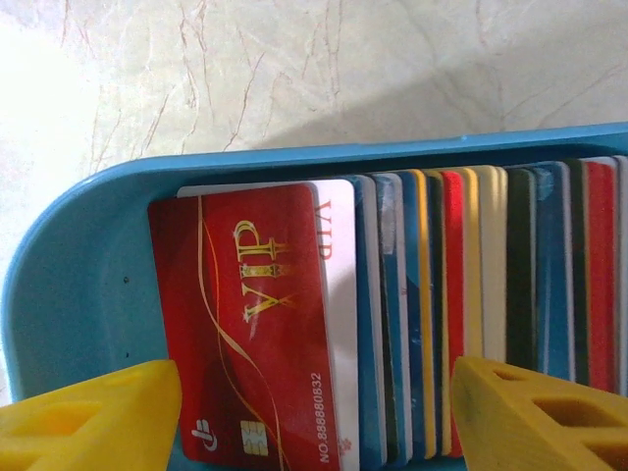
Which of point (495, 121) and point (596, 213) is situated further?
point (495, 121)

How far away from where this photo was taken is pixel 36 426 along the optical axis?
67 mm

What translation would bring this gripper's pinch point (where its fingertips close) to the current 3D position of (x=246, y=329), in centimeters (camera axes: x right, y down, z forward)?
(-1.9, -0.9, 1.6)

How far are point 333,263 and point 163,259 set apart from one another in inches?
1.98

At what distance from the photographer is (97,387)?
0.077 metres

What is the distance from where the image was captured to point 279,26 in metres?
0.125

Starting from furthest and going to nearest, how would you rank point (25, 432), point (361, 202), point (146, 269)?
point (146, 269) > point (361, 202) > point (25, 432)

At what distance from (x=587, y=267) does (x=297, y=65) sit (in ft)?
0.352

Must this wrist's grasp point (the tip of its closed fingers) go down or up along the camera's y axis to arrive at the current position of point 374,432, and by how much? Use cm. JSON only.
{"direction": "down", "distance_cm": 2.0}

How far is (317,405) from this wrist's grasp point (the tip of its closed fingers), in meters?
0.019

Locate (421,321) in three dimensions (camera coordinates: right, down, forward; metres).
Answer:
(0.031, 0.023, 0.107)

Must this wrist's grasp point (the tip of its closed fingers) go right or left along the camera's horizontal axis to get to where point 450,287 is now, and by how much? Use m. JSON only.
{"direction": "right", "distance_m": 0.038}

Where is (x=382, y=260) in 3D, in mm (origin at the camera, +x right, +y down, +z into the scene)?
(19, 6, 103)

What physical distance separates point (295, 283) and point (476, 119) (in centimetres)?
8.9

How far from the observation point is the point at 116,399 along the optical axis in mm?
72

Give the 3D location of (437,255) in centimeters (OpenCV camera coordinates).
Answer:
(3.5, 0.5, 10.5)

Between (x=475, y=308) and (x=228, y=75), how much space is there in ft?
0.342

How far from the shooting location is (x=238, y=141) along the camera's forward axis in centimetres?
12.7

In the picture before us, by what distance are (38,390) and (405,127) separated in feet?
0.421

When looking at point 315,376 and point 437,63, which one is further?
point 437,63

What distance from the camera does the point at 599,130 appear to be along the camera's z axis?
0.092 m

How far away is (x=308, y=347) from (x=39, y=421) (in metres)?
0.061

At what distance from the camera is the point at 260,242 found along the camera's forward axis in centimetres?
10.3

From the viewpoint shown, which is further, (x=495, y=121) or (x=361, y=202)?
(x=495, y=121)

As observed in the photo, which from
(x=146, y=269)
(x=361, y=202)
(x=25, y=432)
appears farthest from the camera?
(x=146, y=269)

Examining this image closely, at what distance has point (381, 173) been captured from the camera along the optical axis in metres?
0.101

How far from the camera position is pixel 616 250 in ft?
0.358
